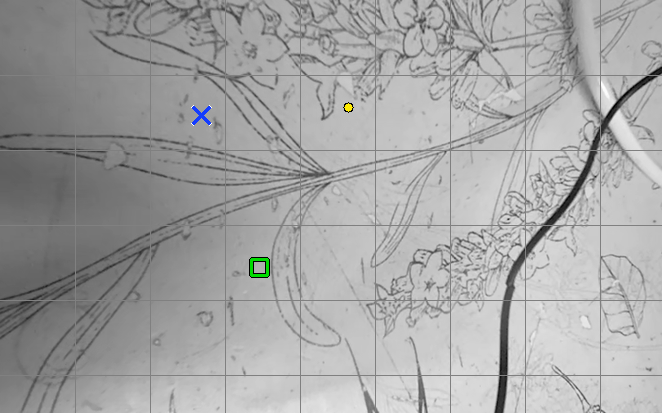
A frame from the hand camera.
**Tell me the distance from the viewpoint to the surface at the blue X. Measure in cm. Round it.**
16 cm

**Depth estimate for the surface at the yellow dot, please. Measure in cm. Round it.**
18 cm

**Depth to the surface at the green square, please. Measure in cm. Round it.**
17 cm

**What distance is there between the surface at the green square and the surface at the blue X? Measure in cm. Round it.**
4 cm

